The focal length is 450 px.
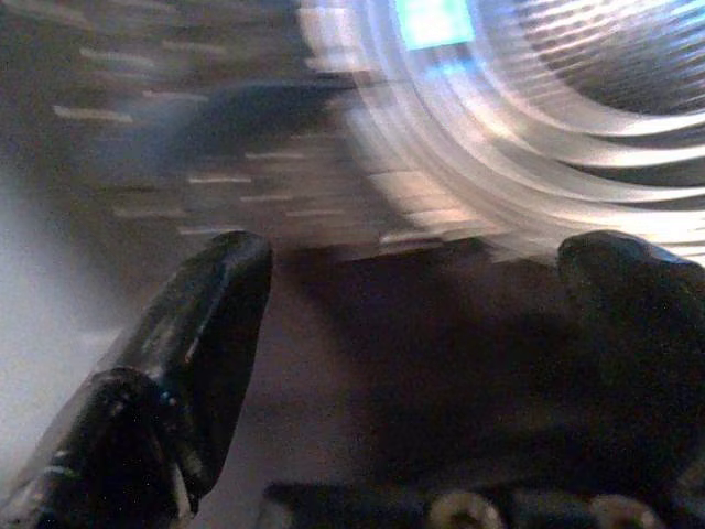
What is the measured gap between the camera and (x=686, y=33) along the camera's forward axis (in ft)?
1.36

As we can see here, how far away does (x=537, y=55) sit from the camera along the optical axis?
462mm

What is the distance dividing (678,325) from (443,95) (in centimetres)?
44.9

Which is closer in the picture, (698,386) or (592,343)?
(698,386)

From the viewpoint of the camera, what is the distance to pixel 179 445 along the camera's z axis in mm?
60

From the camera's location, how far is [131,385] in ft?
0.18

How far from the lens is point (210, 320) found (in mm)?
64

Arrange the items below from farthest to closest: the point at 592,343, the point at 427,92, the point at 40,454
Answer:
the point at 427,92 > the point at 592,343 > the point at 40,454

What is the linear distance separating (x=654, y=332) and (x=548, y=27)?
48.2cm

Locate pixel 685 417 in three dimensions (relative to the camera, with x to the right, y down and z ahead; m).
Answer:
(0.048, 0.023, 0.064)

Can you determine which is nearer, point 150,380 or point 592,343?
point 150,380

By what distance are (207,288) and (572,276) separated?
0.07 metres

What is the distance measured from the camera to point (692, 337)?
63 mm

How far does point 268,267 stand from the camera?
9.1 centimetres

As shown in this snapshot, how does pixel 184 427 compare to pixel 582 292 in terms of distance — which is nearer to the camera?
pixel 184 427

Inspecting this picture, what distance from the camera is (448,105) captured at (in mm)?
472

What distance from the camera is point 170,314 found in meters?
0.06

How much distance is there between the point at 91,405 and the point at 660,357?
8.1 cm

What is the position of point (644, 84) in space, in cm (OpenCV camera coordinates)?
(28.9, -17.2, 43.3)

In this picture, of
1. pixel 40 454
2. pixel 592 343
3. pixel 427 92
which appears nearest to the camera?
pixel 40 454

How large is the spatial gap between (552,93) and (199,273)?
19.36 inches

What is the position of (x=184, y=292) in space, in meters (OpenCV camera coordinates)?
(-0.025, 0.005, 0.067)
